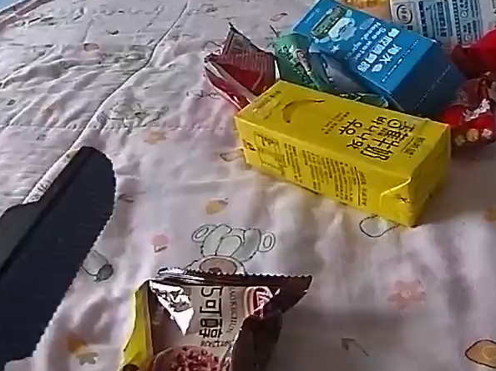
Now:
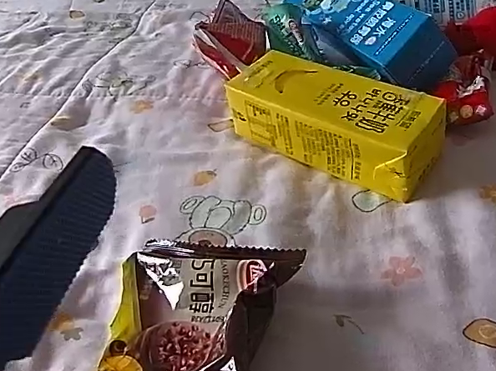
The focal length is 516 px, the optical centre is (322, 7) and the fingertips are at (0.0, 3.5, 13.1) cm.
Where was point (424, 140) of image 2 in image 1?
[429, 166]
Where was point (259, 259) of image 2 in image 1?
[265, 286]
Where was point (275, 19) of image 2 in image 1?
[284, 49]
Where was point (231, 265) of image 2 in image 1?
[238, 292]
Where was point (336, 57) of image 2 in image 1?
[345, 84]
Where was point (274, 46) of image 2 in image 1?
[283, 75]
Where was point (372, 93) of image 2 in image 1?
[377, 121]
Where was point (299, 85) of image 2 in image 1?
[306, 114]
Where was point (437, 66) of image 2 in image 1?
[444, 91]
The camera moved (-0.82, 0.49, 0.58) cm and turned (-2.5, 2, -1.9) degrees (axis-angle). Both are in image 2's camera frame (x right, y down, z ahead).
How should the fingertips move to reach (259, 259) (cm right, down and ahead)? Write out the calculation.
In image 1: (265, 286)
Lens distortion: noticeable, but triangulation still works here
With the camera's turn undone = (265, 286) rotated by (2.5, -2, 1.9) degrees = (239, 257)
Disparity in x = 239 - 259 = -20 px
Pixels from centre = 239 - 322 = -83 px
Depth = (focal length * move right - pixels from centre * move ahead) / disparity = (516 * (-0.82) - (-83) * 0.58) / (-20) = (-423.12 - (-48.14)) / (-20) = -374.98 / (-20) = 18.7 cm
Right of the camera: about -2.5 cm
Down from the camera: about 10.0 cm
Offset = (right, down, depth) - fingertips = (-2.5, 10.0, 18.7) - (0.0, 3.5, 13.1) = (-2.5, 6.5, 5.6) cm
Is that point where the fingertips would close? no
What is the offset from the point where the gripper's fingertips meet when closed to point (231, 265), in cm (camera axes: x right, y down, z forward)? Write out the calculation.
In image 1: (238, 292)
Lens distortion: too large to triangulate
Depth by eye: about 18.3 cm
Right of the camera: about -3.6 cm
Down from the camera: about 10.2 cm
Offset = (right, down, depth) - fingertips = (-3.6, 10.2, 18.3) - (0.0, 3.5, 13.1) = (-3.6, 6.7, 5.2) cm
Is that point where the fingertips would close? no
